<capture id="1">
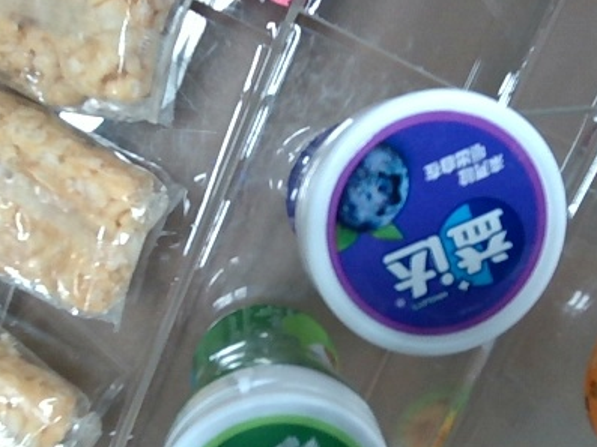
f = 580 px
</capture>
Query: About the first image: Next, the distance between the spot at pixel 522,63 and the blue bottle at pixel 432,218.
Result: 7.8 in
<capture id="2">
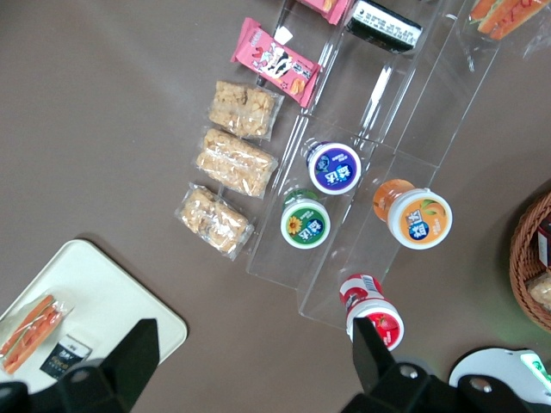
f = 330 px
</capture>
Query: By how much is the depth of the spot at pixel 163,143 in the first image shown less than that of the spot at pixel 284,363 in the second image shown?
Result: 13.4 in
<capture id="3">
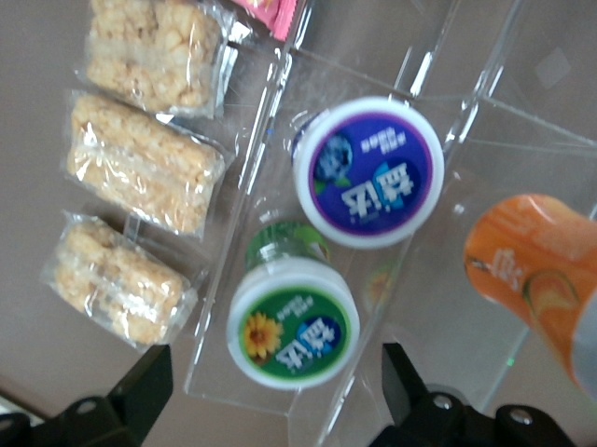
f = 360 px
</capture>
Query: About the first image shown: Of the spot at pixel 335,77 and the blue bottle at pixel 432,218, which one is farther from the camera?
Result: the spot at pixel 335,77
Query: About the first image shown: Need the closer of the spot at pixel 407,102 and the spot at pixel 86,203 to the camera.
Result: the spot at pixel 407,102
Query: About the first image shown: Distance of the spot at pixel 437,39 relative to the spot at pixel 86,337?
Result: 8.6 in
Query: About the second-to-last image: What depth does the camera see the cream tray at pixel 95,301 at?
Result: 23.3 in
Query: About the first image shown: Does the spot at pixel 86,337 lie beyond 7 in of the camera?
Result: yes
